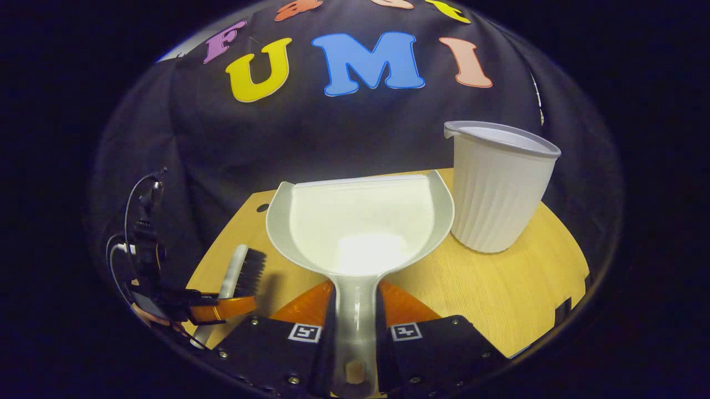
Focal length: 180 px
Input: Tell me how far it is between the spot at (446,148) and the spot at (481,199).
[a] 15.4 inches
[b] 23.7 inches
[c] 10.1 inches
[d] 6.6 inches
Output: [a]
Input: The spot at (292,212) vs the spot at (446,148), which is nearer the lens?
[a] the spot at (446,148)
[b] the spot at (292,212)
Output: [b]
Input: which is nearer, the spot at (346,306) or the spot at (320,207)
[a] the spot at (346,306)
[b] the spot at (320,207)
Output: [a]
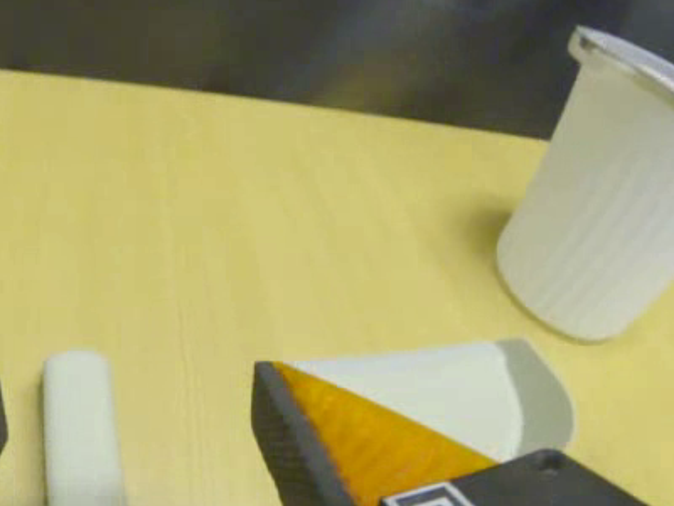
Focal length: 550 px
Input: Tell me how far it is between the spot at (415,333) and the spot at (253,7).
[a] 44.2 inches
[b] 9.4 inches
[c] 4.3 inches
[d] 20.3 inches
Output: [d]
Input: The spot at (415,333) vs the spot at (132,108), which is nearer the lens?
[a] the spot at (132,108)
[b] the spot at (415,333)
Output: [b]
Input: which is nearer, the spot at (253,7) or the spot at (224,233)
[a] the spot at (253,7)
[b] the spot at (224,233)
Output: [b]
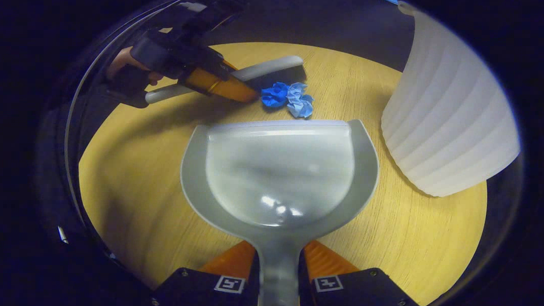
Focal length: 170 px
Input: Tell me how far it is between the spot at (170,131) and the spot at (162,171).
[a] 3.4 inches
[b] 2.1 inches
[c] 1.3 inches
[d] 0.8 inches
Output: [a]
Input: The spot at (239,178) vs the spot at (279,119), which is nearer the lens?
[a] the spot at (279,119)
[b] the spot at (239,178)
Output: [b]
Input: which is nearer, the spot at (286,113) or the spot at (231,128)
[a] the spot at (231,128)
[b] the spot at (286,113)
Output: [a]
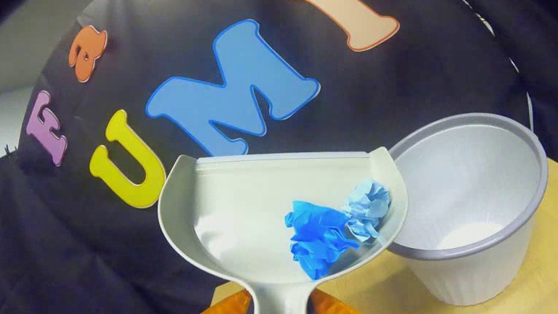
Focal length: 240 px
Input: Tell me how far it is between the spot at (254,201) and the spot at (236,143).
[a] 8.8 inches
[b] 30.6 inches
[c] 16.4 inches
[d] 4.7 inches
Output: [c]
Input: The spot at (209,238) vs the spot at (118,108), which is nearer the lens?
[a] the spot at (209,238)
[b] the spot at (118,108)
Output: [a]
Input: which is nearer, the spot at (186,125) or the spot at (359,215)
[a] the spot at (186,125)
[b] the spot at (359,215)
Output: [b]
